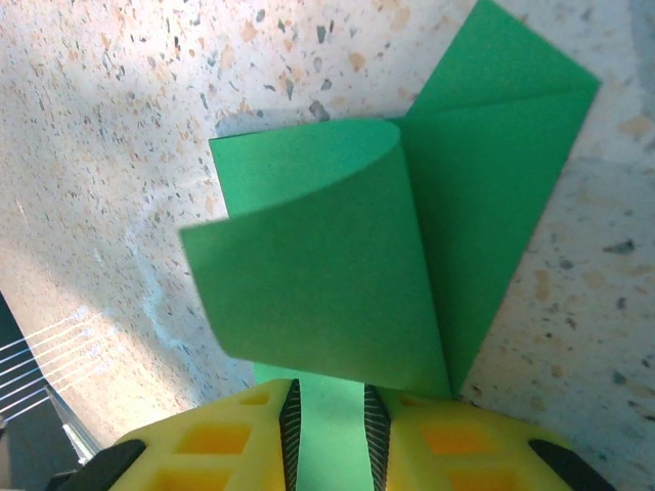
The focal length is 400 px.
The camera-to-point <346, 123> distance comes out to seven centimetres.
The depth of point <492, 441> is six centimetres.
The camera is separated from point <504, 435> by six centimetres.
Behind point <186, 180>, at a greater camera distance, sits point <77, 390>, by thirty-one centimetres.
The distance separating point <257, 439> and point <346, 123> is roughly five centimetres.
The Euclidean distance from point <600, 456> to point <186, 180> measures eleven centimetres.
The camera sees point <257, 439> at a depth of six centimetres.
